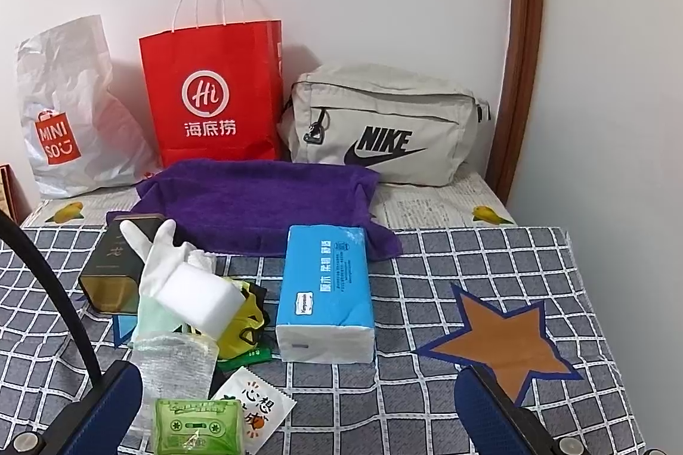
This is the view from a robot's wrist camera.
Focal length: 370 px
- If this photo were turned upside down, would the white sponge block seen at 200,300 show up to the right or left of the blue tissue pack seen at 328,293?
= right
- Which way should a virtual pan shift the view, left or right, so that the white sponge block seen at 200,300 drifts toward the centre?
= left
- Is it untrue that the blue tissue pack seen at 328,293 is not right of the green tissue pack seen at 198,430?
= yes
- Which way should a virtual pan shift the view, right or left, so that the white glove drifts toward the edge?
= right
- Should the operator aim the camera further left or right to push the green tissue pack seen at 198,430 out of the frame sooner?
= right
